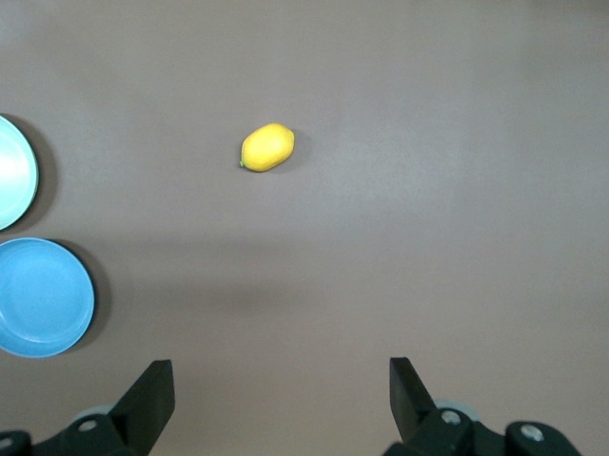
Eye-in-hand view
The Euclidean distance from the lemon at (267, 147) to the blue plate at (48, 296) measures 44.7 cm.
The physical width of the lemon at (267, 147) comes out to 5.9 cm.
Along its longest axis, the lemon at (267, 147) measures 8.9 cm.
From the viewpoint of this photo, the lemon at (267, 147) is 53.1 cm away.
The estimated depth of the blue plate at (48, 296) from the camera is 60.8 cm.
